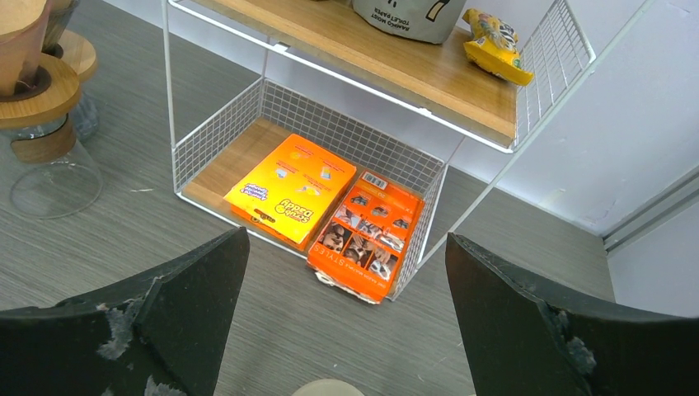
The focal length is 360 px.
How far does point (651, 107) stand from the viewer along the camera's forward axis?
509mm

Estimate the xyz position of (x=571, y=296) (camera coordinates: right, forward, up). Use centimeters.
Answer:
(5.1, 8.2, -2.3)

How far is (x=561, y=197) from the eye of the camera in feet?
2.115

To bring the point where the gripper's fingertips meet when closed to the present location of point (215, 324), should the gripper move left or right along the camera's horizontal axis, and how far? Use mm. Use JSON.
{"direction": "left", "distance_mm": 42}

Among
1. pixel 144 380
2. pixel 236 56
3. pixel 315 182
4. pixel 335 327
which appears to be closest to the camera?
pixel 144 380

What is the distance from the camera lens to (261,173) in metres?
0.435

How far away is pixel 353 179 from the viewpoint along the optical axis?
0.531 m

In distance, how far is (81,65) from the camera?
388 mm

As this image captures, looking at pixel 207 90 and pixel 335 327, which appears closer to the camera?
pixel 335 327

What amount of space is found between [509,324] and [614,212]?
27.26 inches

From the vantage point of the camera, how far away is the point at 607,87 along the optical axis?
512 millimetres

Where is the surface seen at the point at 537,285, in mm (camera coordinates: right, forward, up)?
(47, 89, -22)

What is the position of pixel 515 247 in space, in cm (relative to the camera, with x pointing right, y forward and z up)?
(26.0, 56.2, -7.6)

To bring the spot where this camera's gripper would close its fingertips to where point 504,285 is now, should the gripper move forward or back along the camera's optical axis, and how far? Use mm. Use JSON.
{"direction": "back", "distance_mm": 57}

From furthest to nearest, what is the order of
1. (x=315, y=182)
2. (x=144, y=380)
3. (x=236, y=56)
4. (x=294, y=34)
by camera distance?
(x=236, y=56), (x=315, y=182), (x=294, y=34), (x=144, y=380)

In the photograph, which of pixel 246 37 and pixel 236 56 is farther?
pixel 236 56

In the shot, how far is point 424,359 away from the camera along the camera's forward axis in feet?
1.312

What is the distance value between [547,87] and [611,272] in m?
0.521

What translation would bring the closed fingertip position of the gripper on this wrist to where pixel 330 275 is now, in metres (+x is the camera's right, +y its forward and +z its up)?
(-0.021, 0.255, -0.069)

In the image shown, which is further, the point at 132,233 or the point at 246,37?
the point at 132,233

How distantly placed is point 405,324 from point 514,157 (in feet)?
0.800

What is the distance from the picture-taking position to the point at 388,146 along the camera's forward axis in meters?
0.585

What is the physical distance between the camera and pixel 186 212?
434mm

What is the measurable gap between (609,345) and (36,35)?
36.4cm

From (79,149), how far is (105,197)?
0.214 ft

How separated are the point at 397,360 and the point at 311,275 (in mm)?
136

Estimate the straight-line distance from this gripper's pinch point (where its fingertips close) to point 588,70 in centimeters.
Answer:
18.7
